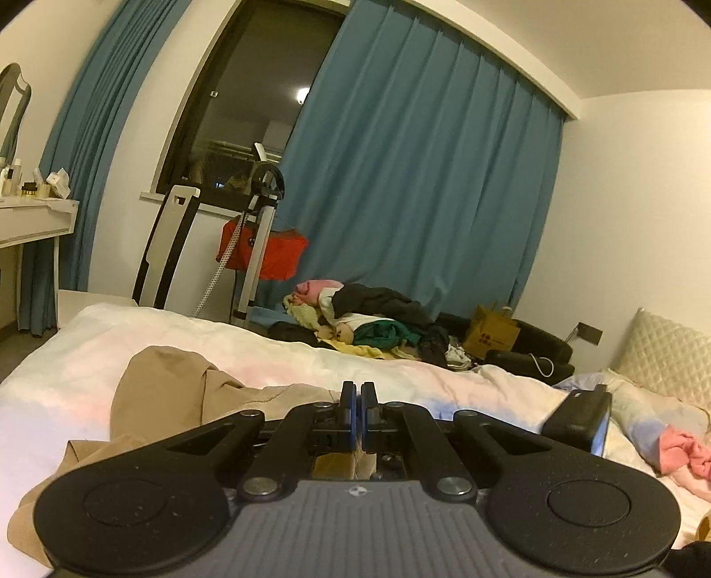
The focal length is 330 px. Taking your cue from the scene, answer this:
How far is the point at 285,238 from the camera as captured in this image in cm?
132.4

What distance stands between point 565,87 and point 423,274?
191.4 cm

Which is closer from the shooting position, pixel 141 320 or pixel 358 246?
pixel 141 320

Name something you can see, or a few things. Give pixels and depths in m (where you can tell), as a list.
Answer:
- pastel bed cover (66, 369)
- quilted headboard (667, 351)
- tan shirt (177, 391)
- tripod stand (261, 231): 1.194 m

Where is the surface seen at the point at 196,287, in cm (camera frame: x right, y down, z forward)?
(-91.8, -12.3, 171.0)

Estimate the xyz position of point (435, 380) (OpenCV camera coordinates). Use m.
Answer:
(0.182, 0.171, 0.780)

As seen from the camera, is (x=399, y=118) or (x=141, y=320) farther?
(x=399, y=118)

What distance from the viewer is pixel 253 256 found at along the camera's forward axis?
3.950 feet

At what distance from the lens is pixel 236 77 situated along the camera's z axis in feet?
5.08

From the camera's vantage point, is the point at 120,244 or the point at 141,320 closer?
the point at 141,320

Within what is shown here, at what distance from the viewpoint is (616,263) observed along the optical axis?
4.896 ft

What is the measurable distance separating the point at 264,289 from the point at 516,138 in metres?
1.91

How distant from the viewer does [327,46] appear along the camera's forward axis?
160.4cm

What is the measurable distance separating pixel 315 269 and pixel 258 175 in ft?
2.44

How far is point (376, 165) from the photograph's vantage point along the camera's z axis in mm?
1755

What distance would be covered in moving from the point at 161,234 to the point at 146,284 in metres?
0.24

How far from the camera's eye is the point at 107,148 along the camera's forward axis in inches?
52.10

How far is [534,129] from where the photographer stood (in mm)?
1881
